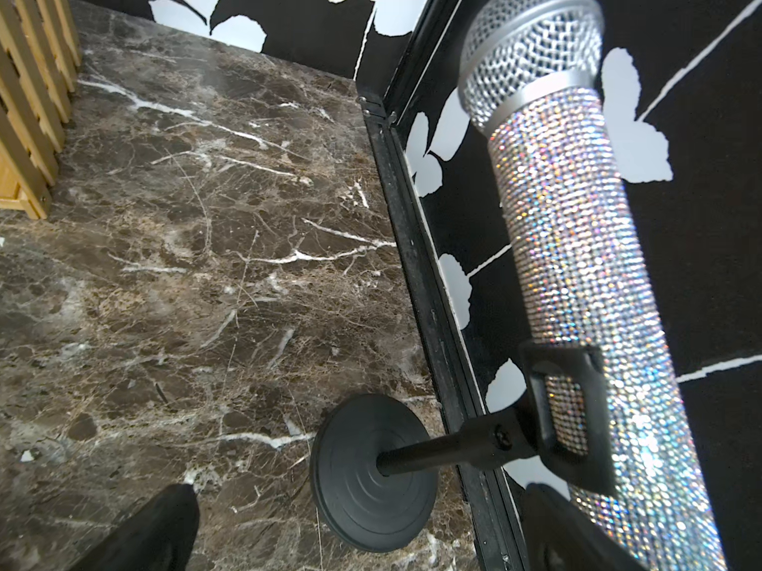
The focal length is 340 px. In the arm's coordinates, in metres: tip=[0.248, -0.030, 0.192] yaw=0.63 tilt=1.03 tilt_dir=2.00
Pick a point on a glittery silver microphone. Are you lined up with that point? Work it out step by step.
Glittery silver microphone: pixel (533, 41)
Where the gripper would land if lowered vertically: (273, 507)
Gap right in the picture ~ 0.039 m
Gap up in the picture ~ 0.127 m
Picture right, in the arm's axes = (cos(yaw), sin(yaw)) = (cos(0.63), sin(0.63)) = (0.808, 0.589)
Picture up, in the arm's axes = (-sin(yaw), cos(yaw)) = (-0.589, 0.808)
Move = gap right * picture right + gap up * picture up = 0.039 * (0.808, 0.589) + 0.127 * (-0.589, 0.808) = (-0.043, 0.126) m
Target = tip + move = (0.248, -0.030) + (-0.043, 0.126) = (0.205, 0.096) m
Length of the move = sqrt((-0.043)**2 + 0.126**2) = 0.133 m
Lined up (within 0.02 m)? 0.133 >= 0.02, so no
